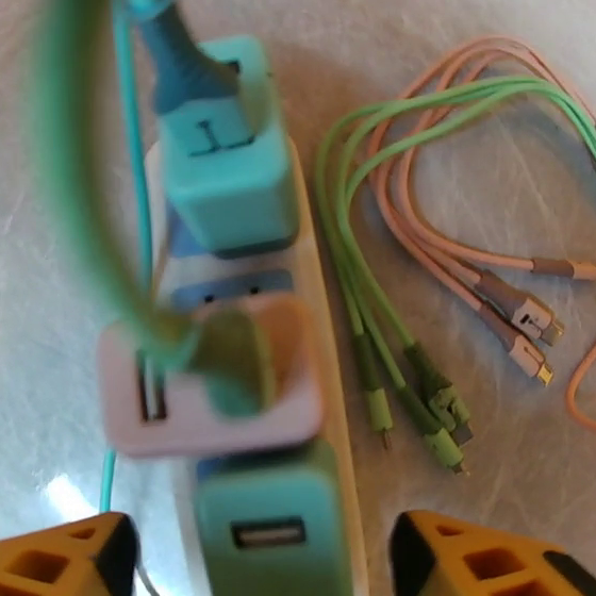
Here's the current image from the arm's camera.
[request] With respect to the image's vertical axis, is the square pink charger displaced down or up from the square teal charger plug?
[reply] Up.
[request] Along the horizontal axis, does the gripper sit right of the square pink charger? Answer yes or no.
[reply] Yes.
